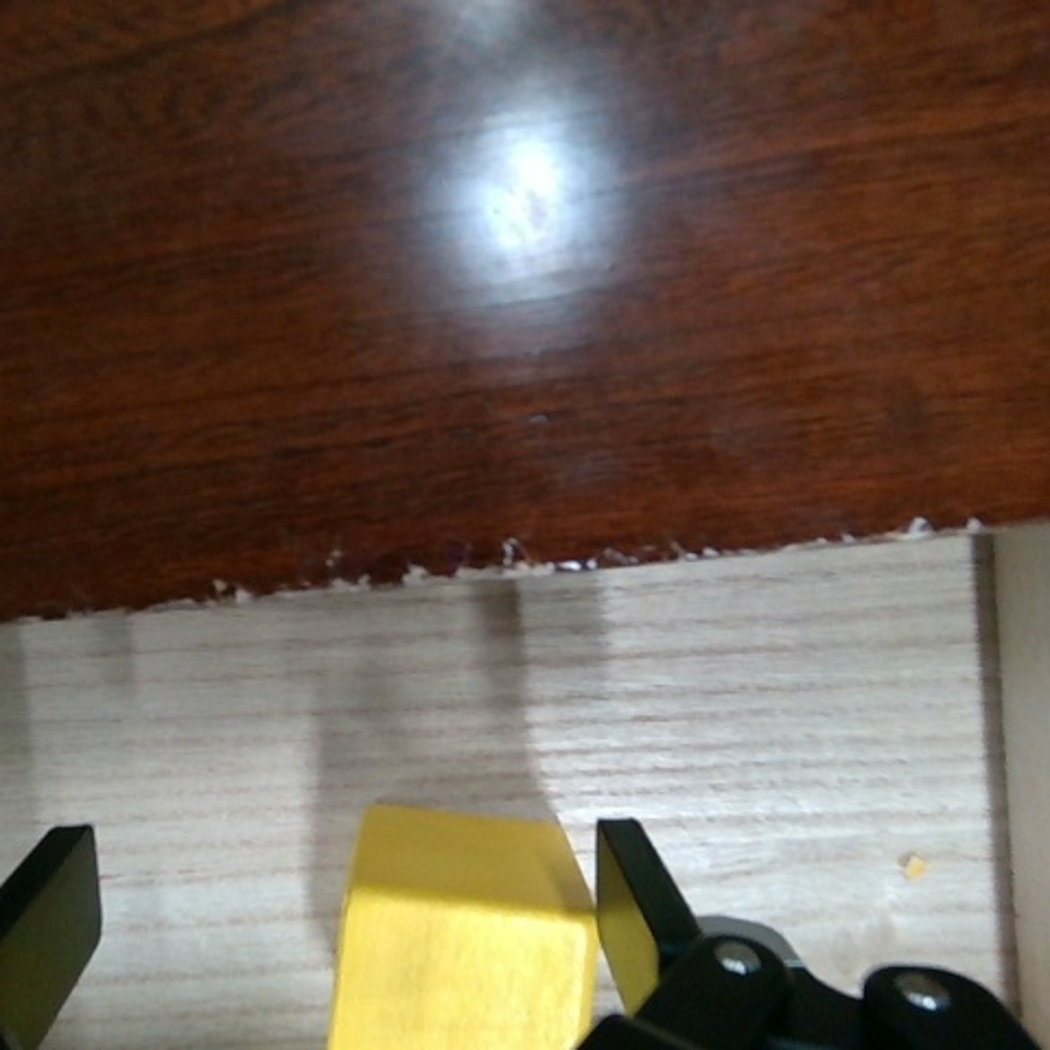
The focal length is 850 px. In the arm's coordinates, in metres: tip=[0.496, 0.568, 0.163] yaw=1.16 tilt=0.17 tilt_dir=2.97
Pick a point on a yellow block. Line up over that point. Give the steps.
Yellow block: pixel (467, 948)
Where the gripper would land: (364, 782)
Offset right in the image: about 0.023 m
Offset up in the image: about -0.020 m
Image right, in the arm's axes = (cos(yaw), sin(yaw)) = (cos(1.16), sin(1.16)) = (0.399, 0.917)
Image up, in the arm's axes = (-sin(yaw), cos(yaw)) = (-0.917, 0.399)
Move = offset right * image right + offset up * image up = 0.023 * (0.399, 0.917) + (-0.020) * (-0.917, 0.399) = (0.028, 0.013) m
New position = tip + move = (0.496, 0.568) + (0.028, 0.013) = (0.524, 0.581) m
Length of the move = sqrt(0.028^2 + 0.013^2) = 0.031 m
Lined up before the move (within 0.02 m)? 0.031 >= 0.02, so no
